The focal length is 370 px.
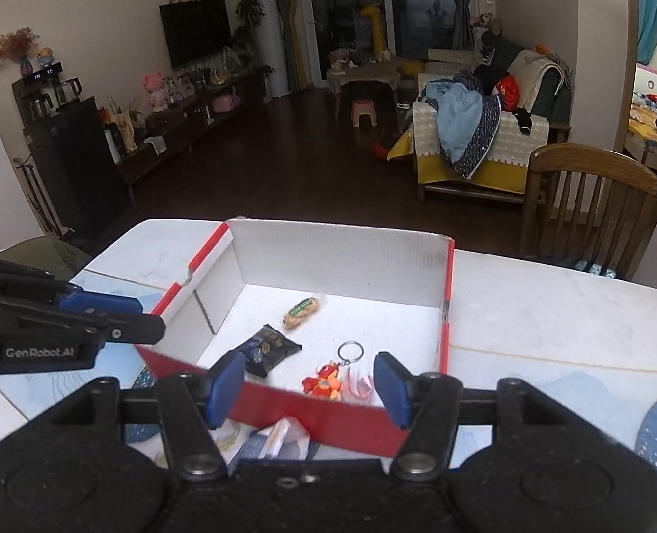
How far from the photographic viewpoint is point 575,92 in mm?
1368

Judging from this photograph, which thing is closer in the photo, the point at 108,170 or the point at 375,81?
the point at 108,170

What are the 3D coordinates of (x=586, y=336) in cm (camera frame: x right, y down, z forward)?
(33.4, 8.8, 38.0)

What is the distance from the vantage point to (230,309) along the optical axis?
48.2 cm

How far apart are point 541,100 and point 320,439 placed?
6.164ft

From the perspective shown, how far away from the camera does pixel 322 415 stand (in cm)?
26.9

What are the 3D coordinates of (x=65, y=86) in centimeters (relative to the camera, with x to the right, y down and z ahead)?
(-178.1, -125.8, 180.1)

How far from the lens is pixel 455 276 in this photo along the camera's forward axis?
492 mm

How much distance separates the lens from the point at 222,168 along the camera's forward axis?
2704 mm

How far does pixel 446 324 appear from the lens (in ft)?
0.968

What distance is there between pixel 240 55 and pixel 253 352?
427.3 cm

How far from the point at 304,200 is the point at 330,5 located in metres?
3.362

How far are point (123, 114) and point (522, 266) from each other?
283.8 cm

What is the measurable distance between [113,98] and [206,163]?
0.999 meters

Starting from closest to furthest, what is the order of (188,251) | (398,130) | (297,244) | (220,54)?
(297,244) → (188,251) → (398,130) → (220,54)

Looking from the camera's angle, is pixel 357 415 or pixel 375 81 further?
pixel 375 81

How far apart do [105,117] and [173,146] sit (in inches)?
26.23

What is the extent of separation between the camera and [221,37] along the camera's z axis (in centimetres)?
338.8

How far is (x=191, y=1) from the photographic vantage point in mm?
2814

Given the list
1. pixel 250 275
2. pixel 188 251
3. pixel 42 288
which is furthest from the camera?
pixel 188 251

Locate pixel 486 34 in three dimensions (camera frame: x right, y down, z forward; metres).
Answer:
(1.774, -2.560, 3.162)

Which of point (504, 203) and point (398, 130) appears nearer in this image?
point (504, 203)

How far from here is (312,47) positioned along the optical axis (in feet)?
13.797
